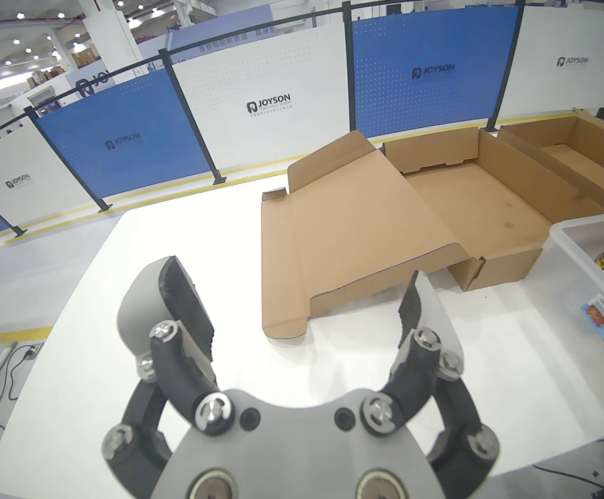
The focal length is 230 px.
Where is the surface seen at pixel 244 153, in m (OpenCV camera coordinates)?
(-0.556, -1.111, 2.341)

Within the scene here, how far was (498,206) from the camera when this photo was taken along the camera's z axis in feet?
1.235

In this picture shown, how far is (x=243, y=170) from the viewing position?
2482 mm

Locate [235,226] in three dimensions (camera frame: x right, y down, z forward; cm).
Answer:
(-13.1, -7.0, 47.5)

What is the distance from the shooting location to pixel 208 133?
7.080 ft

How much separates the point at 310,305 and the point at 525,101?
3.303 metres

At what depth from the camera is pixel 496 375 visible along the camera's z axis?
223mm

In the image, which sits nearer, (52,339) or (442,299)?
(442,299)

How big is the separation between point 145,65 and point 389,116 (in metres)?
2.239

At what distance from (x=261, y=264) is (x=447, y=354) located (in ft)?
1.068

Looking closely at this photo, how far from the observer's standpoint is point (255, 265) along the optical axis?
15.37 inches

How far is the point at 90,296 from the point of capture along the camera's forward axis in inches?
16.47

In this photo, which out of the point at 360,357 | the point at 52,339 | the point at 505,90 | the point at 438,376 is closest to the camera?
the point at 438,376

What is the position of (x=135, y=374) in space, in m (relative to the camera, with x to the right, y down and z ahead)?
(-0.223, 0.157, 0.298)

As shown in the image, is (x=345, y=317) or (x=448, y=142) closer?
(x=345, y=317)

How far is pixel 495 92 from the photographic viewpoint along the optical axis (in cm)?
198.0

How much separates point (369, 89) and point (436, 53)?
1.986 feet

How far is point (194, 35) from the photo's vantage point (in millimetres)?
1810

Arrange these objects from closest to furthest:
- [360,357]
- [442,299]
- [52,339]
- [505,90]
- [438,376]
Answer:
[438,376]
[360,357]
[442,299]
[52,339]
[505,90]

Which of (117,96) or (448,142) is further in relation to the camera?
(117,96)

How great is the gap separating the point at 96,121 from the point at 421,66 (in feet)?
9.762

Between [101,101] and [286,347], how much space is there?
9.169 ft

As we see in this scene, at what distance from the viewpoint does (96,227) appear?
2.377 m
